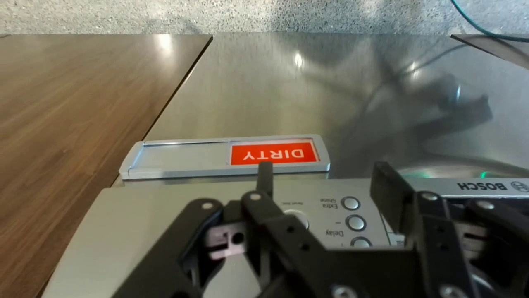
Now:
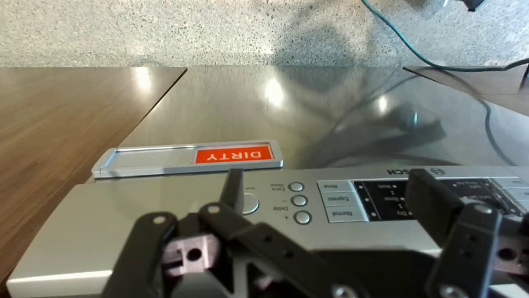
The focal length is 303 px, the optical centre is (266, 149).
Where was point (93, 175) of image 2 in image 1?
[121, 176]
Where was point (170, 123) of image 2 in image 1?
[198, 106]
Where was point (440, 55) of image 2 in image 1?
[495, 20]
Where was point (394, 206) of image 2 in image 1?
hidden
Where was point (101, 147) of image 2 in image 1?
[128, 133]
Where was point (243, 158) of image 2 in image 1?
[283, 158]
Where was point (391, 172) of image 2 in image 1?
[462, 186]
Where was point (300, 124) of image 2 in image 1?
[342, 110]
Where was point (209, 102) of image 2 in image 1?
[239, 79]
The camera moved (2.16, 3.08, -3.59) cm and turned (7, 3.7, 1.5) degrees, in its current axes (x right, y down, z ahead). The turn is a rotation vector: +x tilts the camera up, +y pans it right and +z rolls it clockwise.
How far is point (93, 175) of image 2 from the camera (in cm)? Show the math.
Match in image 1: (121, 176)
Lens distortion: small
With the camera's turn undone = (121, 176) rotated by (-7, -3.7, -1.5) degrees = (94, 220)
Parallax in y = 220 - 175 = 45 px
Pixels from centre = 220 - 149 = 71 px
Depth = (focal length * move down - pixels from centre * move ahead) / parallax = (303 * 3.08 - 71 * (-3.59)) / 45 = (933.24 - (-254.89)) / 45 = 1188.13 / 45 = 26.4 cm
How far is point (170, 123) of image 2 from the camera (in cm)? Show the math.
Match in image 1: (198, 106)
Lens distortion: small
With the camera's turn undone = (198, 106) rotated by (-7, -3.7, -1.5) degrees = (177, 145)
Parallax in y = 145 - 123 = 22 px
Pixels from centre = 145 - 149 = -4 px
Depth = (focal length * move down - pixels from centre * move ahead) / parallax = (303 * 3.08 - (-4) * (-3.59)) / 22 = (933.24 - 14.36) / 22 = 918.88 / 22 = 41.8 cm
